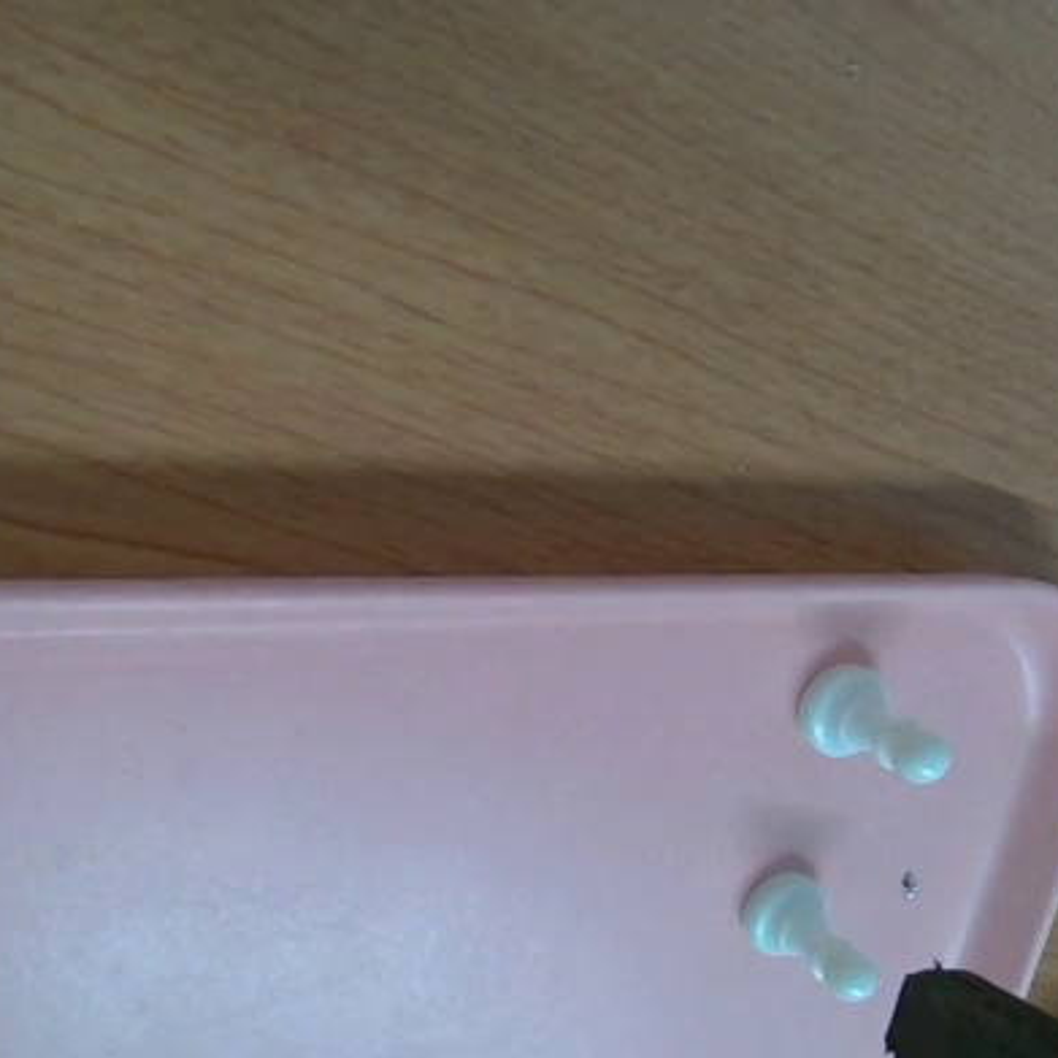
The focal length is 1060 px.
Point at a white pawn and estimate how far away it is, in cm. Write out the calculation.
Position in the image: (845, 715)
Endpoints: (814, 679), (919, 784)
Size in pixels = √((919 - 814)² + (784 - 679)²) = 148 px
Real size ≈ 2.3 cm
Depth = focal length × real size / size in pixels = 1060 × 2.3 / 148 = 16.5 cm
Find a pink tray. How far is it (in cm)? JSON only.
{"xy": [304, 907], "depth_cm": 16.2}
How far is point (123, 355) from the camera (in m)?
0.128
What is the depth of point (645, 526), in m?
0.158
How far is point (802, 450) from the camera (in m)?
0.161
